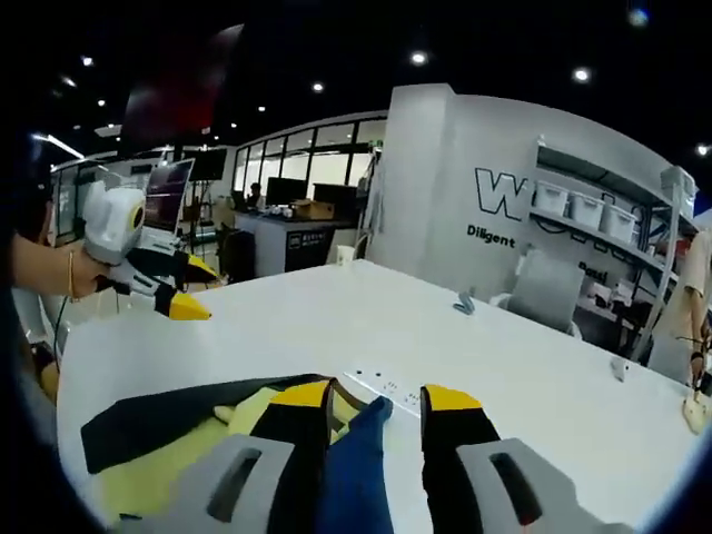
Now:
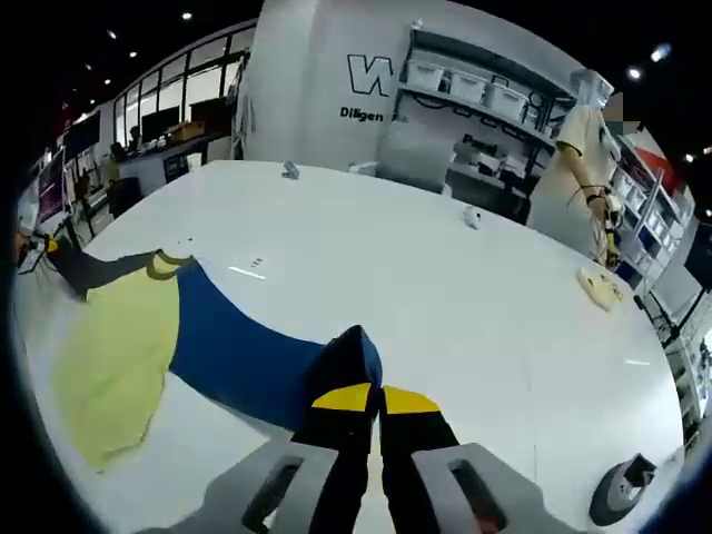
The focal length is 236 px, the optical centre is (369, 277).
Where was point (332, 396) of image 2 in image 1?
on the gripper
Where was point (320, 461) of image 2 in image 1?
on the gripper
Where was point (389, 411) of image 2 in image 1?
on the gripper
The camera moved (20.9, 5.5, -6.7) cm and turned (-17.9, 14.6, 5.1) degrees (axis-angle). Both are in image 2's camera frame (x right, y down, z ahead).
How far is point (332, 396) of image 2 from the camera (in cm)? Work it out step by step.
In image 1: it moves with the camera, so can't triangulate
Estimated depth ≈ 9.6 cm
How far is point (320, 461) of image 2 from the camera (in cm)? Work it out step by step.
In image 1: it moves with the camera, so can't triangulate
Estimated depth ≈ 5.2 cm
